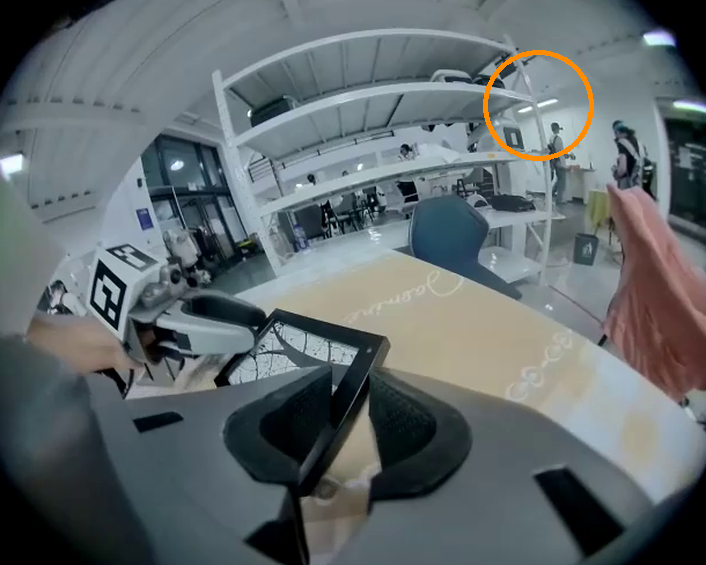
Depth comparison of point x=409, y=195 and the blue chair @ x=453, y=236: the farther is point x=409, y=195.
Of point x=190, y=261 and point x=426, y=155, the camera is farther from point x=190, y=261.
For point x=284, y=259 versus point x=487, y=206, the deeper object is point x=487, y=206.
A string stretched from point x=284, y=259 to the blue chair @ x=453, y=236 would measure 0.99 m.
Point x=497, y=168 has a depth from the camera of 1.16 m.
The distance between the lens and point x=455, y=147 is 2.88 m.
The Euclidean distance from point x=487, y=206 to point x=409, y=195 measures 1.21 m.
